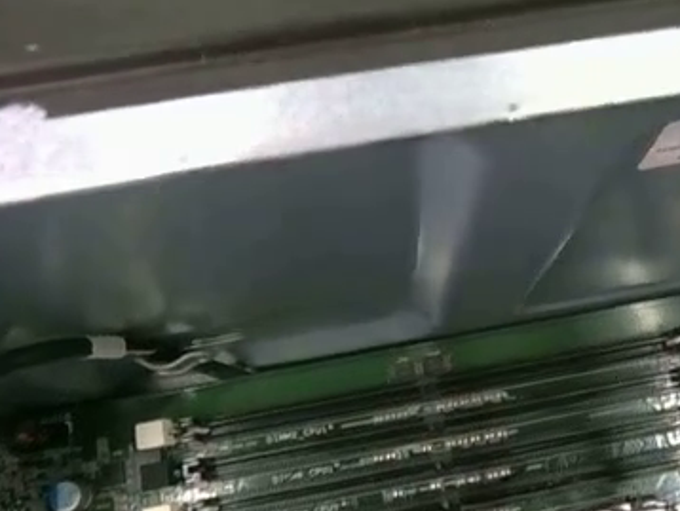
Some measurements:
Q: i need the depth for the point at (107, 494)
A: 8.1in
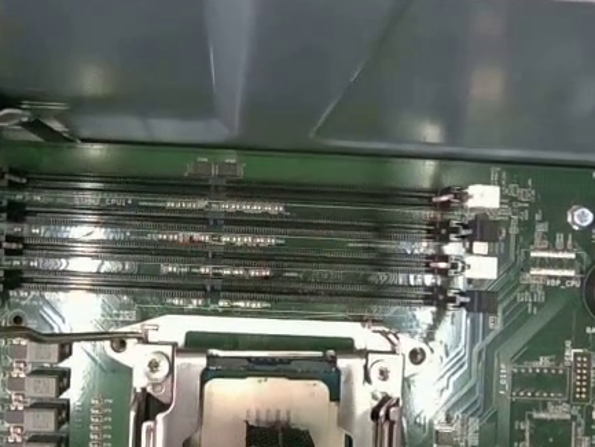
Q: i need the depth for the case wall at (150, 15)
A: 3.6in
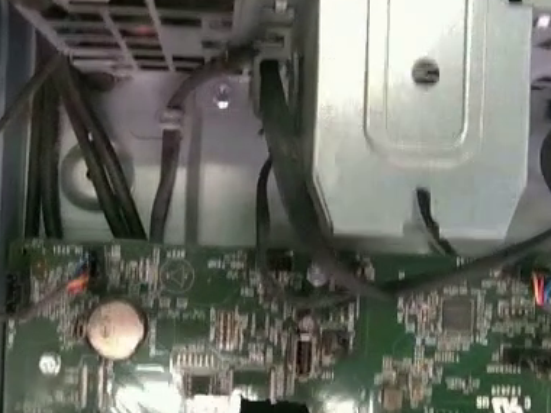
Q: i need the depth for the point at (516, 299)
A: 8.6in
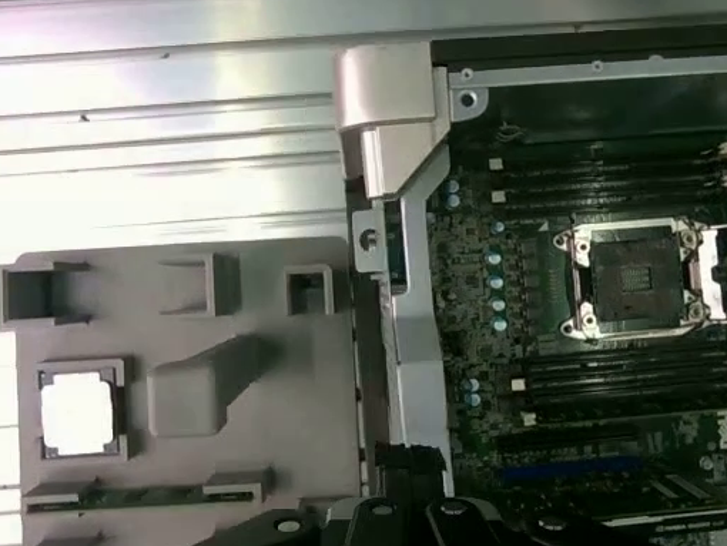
Q: i need the depth for the cpu at (80, 412)
A: 13.9in
